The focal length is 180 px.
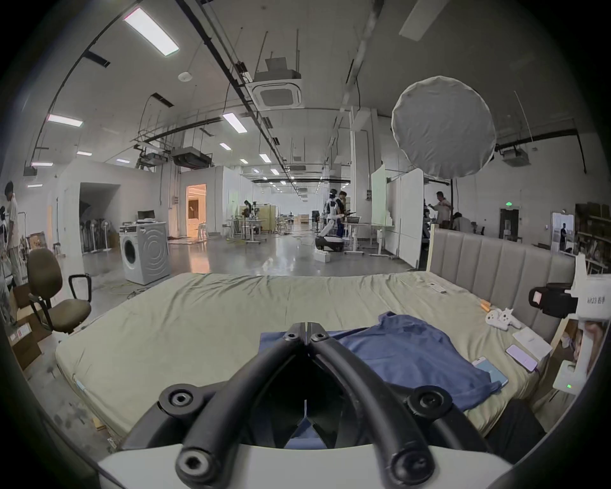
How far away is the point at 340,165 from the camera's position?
291.95 inches

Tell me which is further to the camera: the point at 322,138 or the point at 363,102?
the point at 322,138

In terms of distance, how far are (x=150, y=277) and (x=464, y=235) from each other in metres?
3.39

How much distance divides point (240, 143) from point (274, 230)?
4309 mm

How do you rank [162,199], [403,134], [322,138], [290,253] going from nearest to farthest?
1. [403,134]
2. [290,253]
3. [162,199]
4. [322,138]

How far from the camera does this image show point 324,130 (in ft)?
22.33

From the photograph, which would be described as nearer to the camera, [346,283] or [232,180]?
[346,283]

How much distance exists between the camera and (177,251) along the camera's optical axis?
13.729 feet

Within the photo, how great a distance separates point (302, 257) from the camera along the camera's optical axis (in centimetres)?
389.1

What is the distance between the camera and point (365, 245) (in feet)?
17.10

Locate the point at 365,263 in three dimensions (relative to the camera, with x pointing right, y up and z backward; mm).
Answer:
(1158, -360, -3392)

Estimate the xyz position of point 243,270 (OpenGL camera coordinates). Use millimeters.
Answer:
(-1058, -436, -2960)

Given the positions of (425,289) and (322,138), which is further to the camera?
(322,138)

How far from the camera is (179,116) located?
4655 mm

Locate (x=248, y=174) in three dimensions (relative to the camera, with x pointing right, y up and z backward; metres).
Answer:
(-2.629, 3.261, -7.664)

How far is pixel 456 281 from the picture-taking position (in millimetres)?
911

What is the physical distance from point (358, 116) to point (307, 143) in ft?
14.22

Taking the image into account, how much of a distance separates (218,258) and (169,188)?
4.93 m

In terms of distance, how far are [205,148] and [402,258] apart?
820.1cm

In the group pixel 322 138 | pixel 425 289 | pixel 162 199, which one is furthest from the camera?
pixel 322 138

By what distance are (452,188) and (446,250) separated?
76.8cm

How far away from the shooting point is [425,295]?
2.777 ft

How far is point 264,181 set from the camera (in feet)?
24.51
